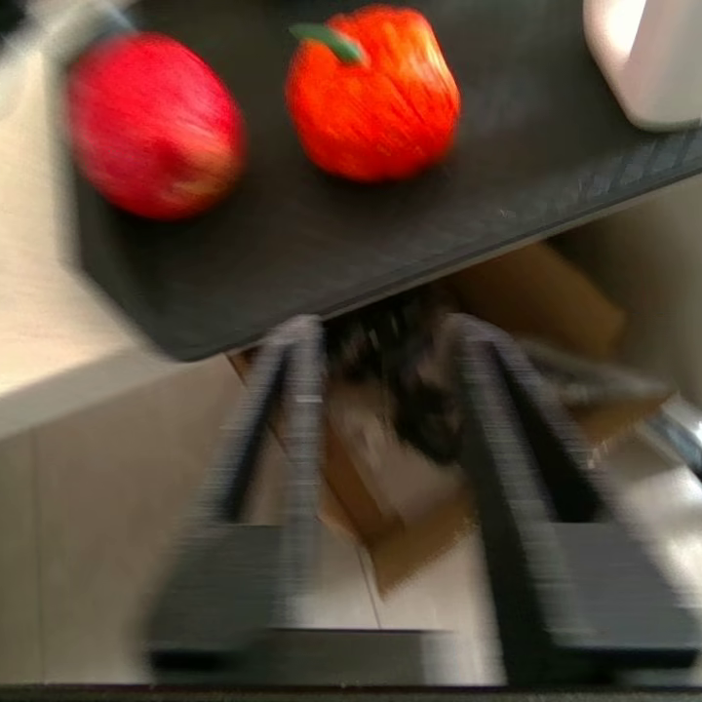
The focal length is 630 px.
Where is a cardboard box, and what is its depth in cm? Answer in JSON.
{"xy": [556, 303], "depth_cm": 93.0}
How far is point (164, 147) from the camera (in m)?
0.324
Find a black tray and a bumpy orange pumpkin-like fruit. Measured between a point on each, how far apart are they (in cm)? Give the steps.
Black tray: pixel (313, 245), depth ≈ 35.1 cm
Bumpy orange pumpkin-like fruit: pixel (370, 84), depth ≈ 32.4 cm
Difference in the image plane ≈ 8.4 cm
Depth difference = 35.1 - 32.4 = 2.7 cm
Straight-line distance = √(difference in the image plane² + depth difference²) = √(8.4² + 2.7²) = 8.8 cm
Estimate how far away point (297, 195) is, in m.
0.370
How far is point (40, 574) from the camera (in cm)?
118.4
